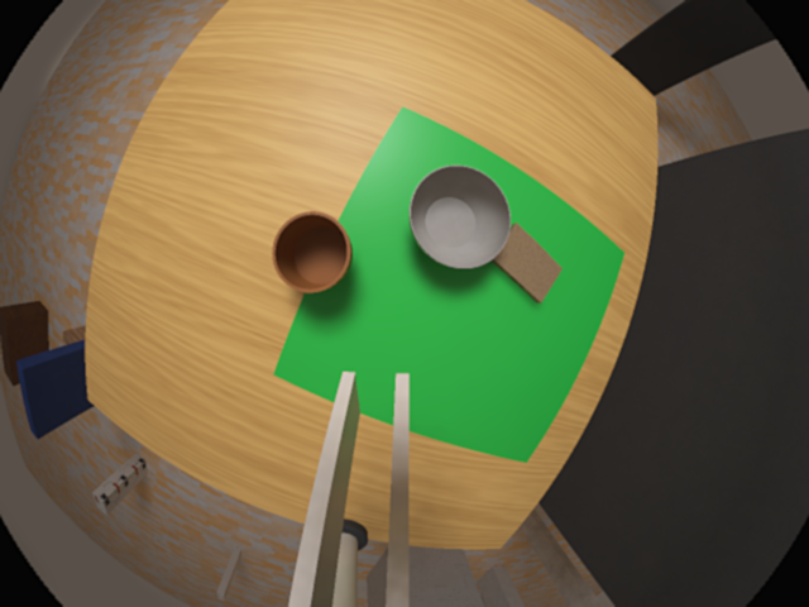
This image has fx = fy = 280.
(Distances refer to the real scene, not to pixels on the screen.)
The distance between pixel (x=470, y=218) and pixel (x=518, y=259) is 8.4 cm.
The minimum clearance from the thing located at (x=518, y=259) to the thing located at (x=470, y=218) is 1.7 cm.
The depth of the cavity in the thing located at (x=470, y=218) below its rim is 5.0 cm.
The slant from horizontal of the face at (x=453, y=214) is 0 deg.
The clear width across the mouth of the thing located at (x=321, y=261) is 7.5 cm.
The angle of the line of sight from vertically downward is 9 deg.
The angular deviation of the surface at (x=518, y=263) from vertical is 90 deg.
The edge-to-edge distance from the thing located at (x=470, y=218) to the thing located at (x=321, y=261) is 6.6 cm.
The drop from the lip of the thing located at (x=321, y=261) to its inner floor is 6.3 cm.
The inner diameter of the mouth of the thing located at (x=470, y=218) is 11.7 cm.
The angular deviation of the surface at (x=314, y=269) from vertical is 90 deg.
